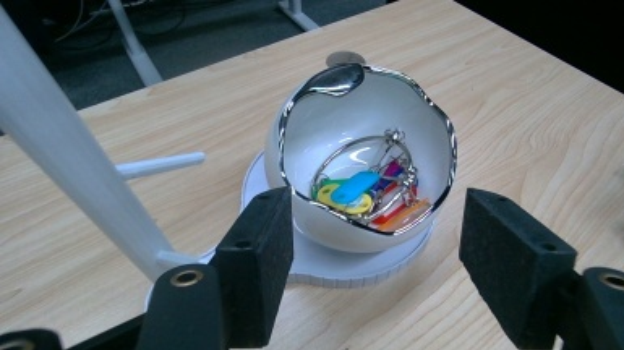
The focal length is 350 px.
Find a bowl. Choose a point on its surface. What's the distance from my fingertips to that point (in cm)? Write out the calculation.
Where the fingertips would meet: at (373, 218), depth: about 11.4 cm
Bowl: at (341, 138), depth: about 29.8 cm
Ahead = object depth - fingertip depth = 29.8 - 11.4 = 18.4 cm
Right of the fingertips: about -1.2 cm
Down from the fingertips: about -5.5 cm
Distance = sqrt(ahead^2 + right^2 + down^2) = sqrt(18.4^2 + (-1.2)^2 + (-5.5)^2) = 19.2 cm
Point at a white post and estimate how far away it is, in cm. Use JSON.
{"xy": [73, 162], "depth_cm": 12.4}
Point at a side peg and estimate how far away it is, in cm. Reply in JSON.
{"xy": [158, 164], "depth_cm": 16.7}
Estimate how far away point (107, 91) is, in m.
1.34
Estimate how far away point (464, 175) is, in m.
0.34
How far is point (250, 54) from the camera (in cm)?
43.9
